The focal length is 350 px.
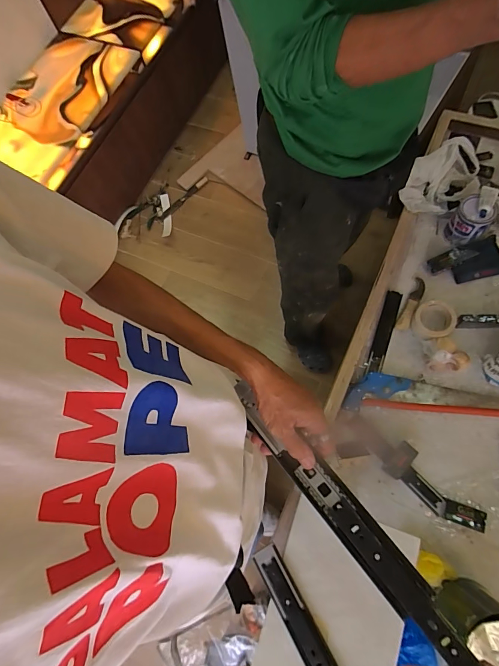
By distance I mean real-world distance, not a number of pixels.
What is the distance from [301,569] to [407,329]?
71.0cm

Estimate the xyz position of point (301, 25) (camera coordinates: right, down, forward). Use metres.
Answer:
(0.058, -0.341, 0.391)

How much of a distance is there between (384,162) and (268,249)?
965 millimetres

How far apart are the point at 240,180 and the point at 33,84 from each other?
88.0cm

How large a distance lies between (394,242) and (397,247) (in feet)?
0.065

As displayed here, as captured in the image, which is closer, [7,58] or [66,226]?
[66,226]

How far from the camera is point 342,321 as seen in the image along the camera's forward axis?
4.642ft

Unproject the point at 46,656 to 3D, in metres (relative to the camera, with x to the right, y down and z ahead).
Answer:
(-0.096, 0.152, 0.166)

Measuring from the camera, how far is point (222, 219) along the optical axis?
63.85 inches

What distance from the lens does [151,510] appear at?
25.0 cm

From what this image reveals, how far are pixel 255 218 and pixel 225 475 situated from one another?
4.733ft

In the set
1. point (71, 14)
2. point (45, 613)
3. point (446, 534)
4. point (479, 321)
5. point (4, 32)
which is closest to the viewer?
point (45, 613)

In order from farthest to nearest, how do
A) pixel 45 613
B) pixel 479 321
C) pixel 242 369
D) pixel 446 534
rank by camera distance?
pixel 479 321
pixel 446 534
pixel 242 369
pixel 45 613

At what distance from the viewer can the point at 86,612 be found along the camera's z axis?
0.612ft

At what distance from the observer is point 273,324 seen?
149.1 cm

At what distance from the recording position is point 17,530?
15.9 cm

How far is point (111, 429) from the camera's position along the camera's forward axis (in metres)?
0.215

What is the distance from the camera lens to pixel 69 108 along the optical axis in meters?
1.309

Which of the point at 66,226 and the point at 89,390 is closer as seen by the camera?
the point at 89,390

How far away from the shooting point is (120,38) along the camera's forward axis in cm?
138.8

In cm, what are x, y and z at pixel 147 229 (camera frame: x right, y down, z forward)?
(-47.9, -48.8, 166.2)

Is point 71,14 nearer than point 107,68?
No

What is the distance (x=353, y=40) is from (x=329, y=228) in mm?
321
